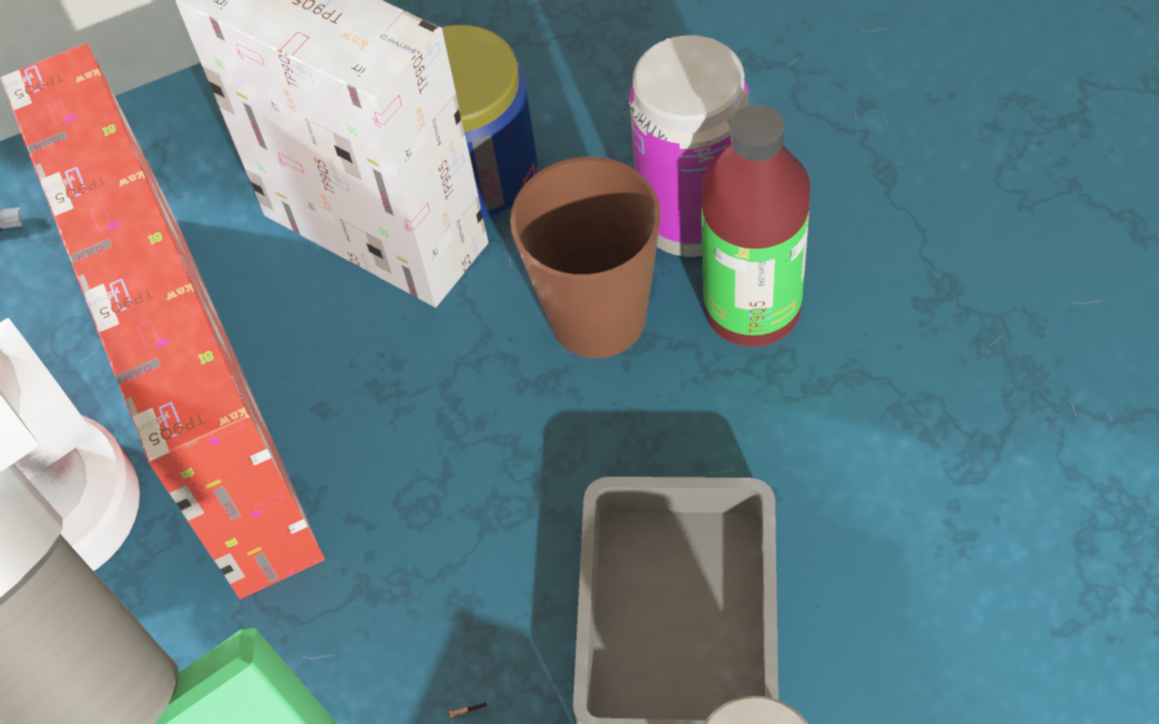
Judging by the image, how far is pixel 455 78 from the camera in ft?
3.41

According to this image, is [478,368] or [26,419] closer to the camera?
[26,419]

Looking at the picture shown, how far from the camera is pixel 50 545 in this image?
51.8 centimetres

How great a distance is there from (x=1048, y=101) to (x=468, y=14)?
0.43 metres

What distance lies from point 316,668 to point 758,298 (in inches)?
13.79

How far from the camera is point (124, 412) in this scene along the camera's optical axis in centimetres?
105.4

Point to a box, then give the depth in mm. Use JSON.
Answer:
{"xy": [159, 325], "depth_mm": 864}

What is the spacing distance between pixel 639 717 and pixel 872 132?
0.45m

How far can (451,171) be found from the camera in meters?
1.01

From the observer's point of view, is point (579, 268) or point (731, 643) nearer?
point (731, 643)

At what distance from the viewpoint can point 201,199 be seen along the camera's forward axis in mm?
1141

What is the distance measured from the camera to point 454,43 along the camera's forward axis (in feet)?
3.46

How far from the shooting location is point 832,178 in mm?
1108

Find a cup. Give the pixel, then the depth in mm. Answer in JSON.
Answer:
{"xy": [589, 238], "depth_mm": 1044}

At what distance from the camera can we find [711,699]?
92.1 centimetres

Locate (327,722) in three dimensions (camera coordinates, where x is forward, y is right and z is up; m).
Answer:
(0.568, -0.090, -0.128)

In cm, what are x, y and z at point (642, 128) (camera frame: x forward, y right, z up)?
(98.4, 3.9, 14.3)

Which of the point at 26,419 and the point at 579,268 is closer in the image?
the point at 26,419

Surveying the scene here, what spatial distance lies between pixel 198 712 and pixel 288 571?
443 mm
